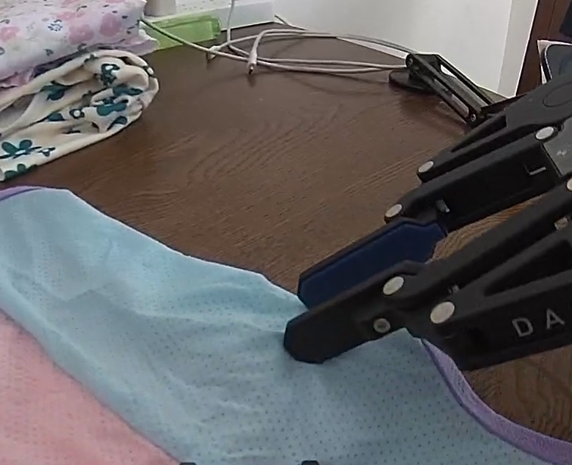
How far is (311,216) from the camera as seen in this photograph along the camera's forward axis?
302mm

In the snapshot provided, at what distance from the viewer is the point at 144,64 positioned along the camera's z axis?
1.304 feet

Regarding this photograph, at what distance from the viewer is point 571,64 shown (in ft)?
1.039

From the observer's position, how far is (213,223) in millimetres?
294

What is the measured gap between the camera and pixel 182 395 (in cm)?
18.5

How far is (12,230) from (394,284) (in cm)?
19.6

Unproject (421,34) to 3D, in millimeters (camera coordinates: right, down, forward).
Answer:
(254, -382, 1004)

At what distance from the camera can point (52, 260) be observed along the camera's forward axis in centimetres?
24.1

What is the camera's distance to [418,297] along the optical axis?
155 millimetres

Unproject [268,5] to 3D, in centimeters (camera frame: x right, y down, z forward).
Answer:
(-1.9, -29.6, 68.9)

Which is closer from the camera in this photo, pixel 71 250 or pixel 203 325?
pixel 203 325

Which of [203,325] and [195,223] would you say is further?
[195,223]

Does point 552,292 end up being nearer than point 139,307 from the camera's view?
Yes

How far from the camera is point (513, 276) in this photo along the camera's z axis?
0.424 feet

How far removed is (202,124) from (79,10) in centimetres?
12.6

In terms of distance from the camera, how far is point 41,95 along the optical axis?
14.79 inches

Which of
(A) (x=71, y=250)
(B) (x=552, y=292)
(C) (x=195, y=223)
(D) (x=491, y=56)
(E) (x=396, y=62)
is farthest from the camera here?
(D) (x=491, y=56)

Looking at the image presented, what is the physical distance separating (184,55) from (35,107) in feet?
0.730

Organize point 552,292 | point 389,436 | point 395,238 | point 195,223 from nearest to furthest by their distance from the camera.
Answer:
point 552,292 < point 389,436 < point 395,238 < point 195,223

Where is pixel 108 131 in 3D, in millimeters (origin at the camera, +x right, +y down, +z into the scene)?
(-125, -76, 388)

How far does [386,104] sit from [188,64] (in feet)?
0.659

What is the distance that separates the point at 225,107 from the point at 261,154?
9.1 centimetres
